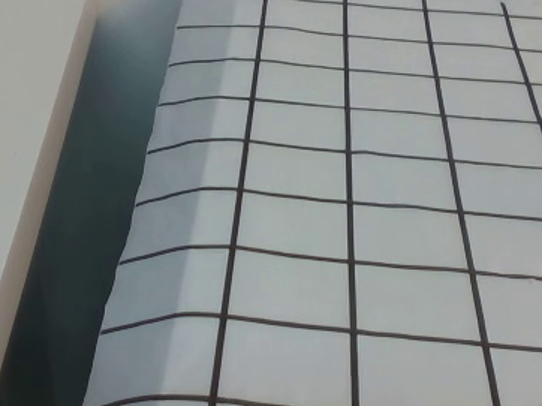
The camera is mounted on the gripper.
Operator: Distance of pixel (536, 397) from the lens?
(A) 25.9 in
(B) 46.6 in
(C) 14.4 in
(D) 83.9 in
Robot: C
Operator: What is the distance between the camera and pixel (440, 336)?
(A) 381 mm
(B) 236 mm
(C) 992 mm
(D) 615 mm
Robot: A
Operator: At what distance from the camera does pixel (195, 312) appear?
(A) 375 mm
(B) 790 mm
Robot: A
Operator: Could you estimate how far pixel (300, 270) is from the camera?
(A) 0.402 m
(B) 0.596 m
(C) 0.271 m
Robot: A
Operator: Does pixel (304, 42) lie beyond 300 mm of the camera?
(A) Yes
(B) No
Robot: A
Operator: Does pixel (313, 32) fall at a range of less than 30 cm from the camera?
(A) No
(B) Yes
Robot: A
